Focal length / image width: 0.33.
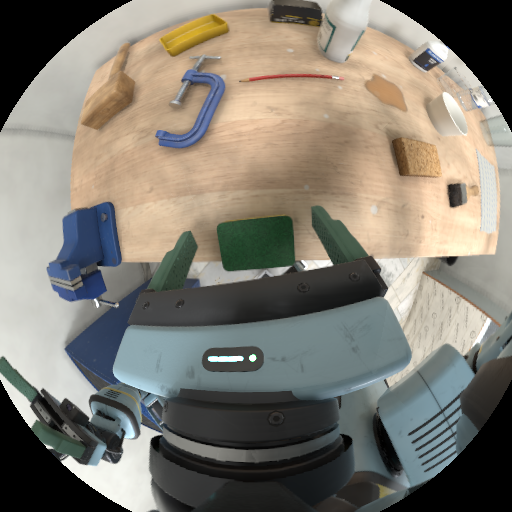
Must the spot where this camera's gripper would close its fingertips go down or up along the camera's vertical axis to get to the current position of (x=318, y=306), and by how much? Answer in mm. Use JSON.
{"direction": "down", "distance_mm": 43}

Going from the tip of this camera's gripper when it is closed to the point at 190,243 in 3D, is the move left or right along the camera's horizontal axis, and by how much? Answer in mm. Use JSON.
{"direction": "left", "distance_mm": 54}

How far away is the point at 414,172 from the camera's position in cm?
16.2

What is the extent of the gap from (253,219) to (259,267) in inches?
2.41

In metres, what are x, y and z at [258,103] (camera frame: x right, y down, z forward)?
(0.004, -0.223, 0.181)

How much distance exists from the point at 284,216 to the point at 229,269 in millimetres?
97

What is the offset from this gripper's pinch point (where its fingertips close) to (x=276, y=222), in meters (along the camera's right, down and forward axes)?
(0.029, -0.014, 0.050)

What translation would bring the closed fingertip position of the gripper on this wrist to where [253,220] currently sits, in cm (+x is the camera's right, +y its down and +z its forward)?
(0.2, -1.6, 5.1)

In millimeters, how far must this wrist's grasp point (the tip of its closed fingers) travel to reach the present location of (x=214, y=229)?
106

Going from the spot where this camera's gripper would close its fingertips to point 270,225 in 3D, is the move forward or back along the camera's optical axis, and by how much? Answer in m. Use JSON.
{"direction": "forward", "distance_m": 0.052}

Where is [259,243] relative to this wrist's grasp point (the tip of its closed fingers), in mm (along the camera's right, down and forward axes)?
(9, 11, 59)

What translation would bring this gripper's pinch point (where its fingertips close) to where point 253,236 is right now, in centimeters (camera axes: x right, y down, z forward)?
(0.2, 0.2, 5.7)

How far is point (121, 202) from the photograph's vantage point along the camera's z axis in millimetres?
235

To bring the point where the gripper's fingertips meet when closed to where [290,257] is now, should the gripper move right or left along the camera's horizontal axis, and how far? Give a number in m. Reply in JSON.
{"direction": "right", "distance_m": 0.048}

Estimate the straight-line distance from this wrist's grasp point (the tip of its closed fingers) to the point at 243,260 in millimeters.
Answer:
75

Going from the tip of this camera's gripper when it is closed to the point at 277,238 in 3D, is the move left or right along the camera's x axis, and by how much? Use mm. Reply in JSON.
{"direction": "right", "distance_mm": 31}

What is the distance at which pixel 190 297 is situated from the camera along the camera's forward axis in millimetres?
67

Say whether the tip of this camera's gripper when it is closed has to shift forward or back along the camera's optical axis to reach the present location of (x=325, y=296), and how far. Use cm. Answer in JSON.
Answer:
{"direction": "back", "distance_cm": 9.6}

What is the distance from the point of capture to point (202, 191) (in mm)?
225

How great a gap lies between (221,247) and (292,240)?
8.9cm
